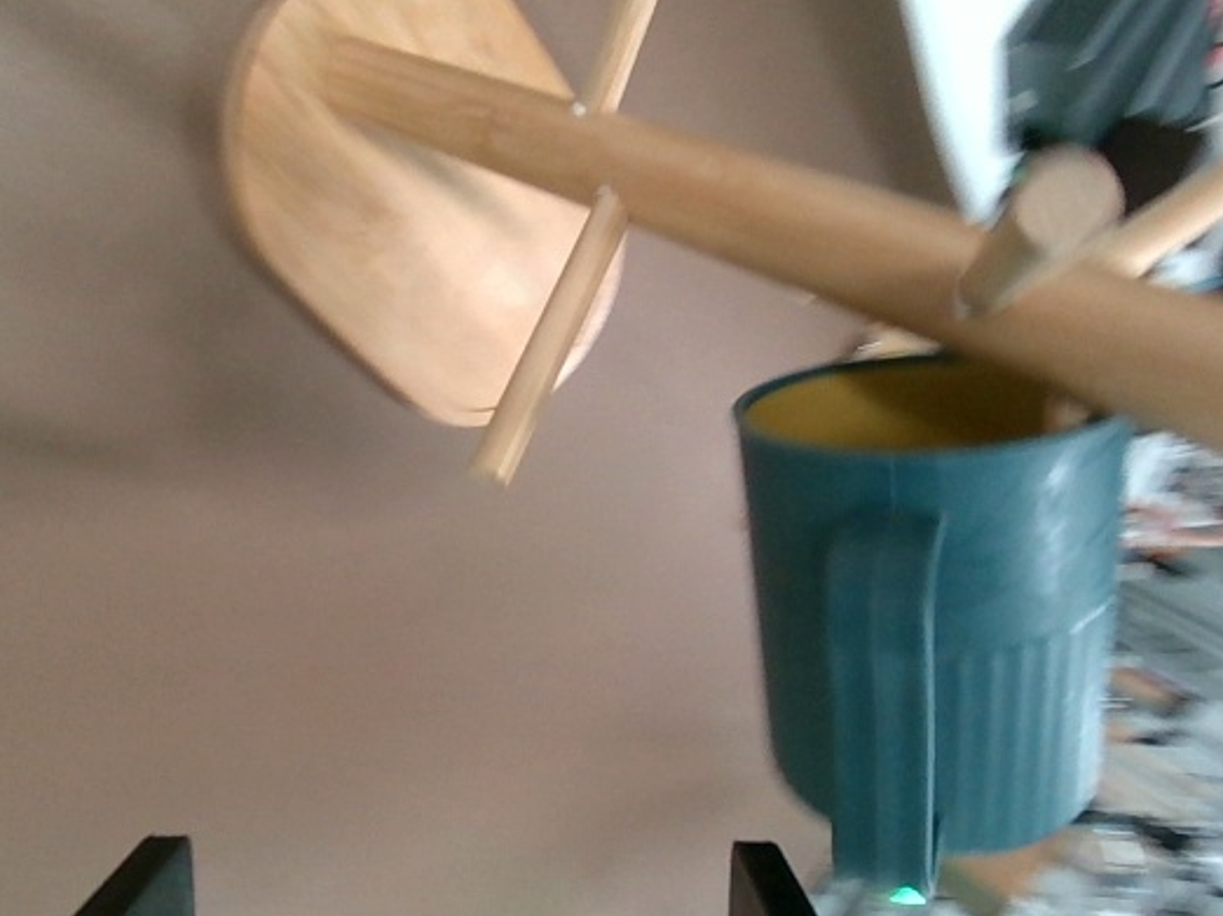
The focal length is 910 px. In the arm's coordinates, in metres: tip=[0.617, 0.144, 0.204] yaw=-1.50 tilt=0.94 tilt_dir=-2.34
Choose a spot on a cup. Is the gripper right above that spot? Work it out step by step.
Cup: at (933, 537)
Where the gripper would land: (25, 390)
Error right in the image ≈ 0.079 m
Error up in the image ≈ 0.051 m, after correcting for the viewing angle (in raw pixels, the point is below the landing spot)
Image right, in the arm's axes = (cos(yaw), sin(yaw)) = (cos(-1.50), sin(-1.50)) = (0.071, -0.997)
Image up, in the arm's axes = (-sin(yaw), cos(yaw)) = (0.997, 0.071)
Move = error right × image right + error up × image up = 0.079 × (0.071, -0.997) + 0.051 × (0.997, 0.071) = (0.056, -0.075) m
Goal = tip + move = (0.617, 0.144) + (0.056, -0.075) = (0.673, 0.069) m
Length of the move = √(0.056² + (-0.075)²) = 0.094 m
Lined up (within 0.02 m)? 0.094 ≥ 0.02, so no
